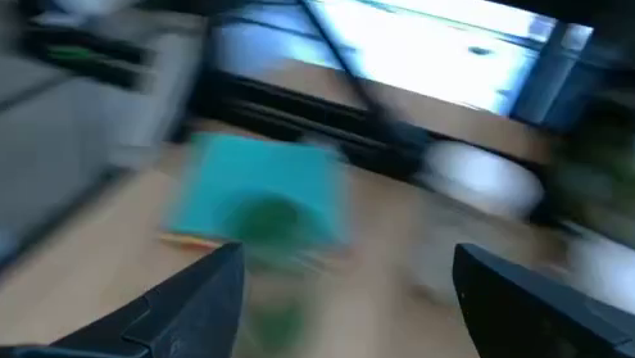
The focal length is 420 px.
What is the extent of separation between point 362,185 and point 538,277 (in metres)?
0.32

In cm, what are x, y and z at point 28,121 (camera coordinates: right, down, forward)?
(-101.9, -20.3, 143.8)

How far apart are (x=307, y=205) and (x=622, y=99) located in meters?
0.24

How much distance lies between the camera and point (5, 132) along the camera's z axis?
54.62 inches

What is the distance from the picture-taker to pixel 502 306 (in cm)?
8.3

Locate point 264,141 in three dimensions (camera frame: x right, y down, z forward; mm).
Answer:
(-54, -38, 428)

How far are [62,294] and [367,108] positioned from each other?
0.923 feet

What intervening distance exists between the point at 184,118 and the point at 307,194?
0.585ft

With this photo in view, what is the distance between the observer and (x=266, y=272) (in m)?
0.31

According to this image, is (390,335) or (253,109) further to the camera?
(253,109)

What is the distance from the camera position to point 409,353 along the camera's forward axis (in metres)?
0.27

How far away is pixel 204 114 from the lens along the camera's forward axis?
44.6cm

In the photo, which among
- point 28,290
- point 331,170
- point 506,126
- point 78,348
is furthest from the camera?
point 506,126

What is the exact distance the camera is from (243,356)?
0.25m

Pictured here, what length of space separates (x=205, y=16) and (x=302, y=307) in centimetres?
27.6

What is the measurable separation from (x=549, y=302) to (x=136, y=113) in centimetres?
38.3

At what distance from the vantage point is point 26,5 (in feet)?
1.57

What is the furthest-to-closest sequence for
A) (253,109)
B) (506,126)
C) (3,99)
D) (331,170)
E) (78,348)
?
(3,99), (506,126), (253,109), (331,170), (78,348)

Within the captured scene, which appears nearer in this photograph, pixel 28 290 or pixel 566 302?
pixel 566 302

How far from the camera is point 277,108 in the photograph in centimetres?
45.7

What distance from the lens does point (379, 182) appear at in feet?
1.32

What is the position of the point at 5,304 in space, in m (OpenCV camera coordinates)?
(-0.202, 0.082, 0.261)

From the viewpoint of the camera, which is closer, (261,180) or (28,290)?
(28,290)
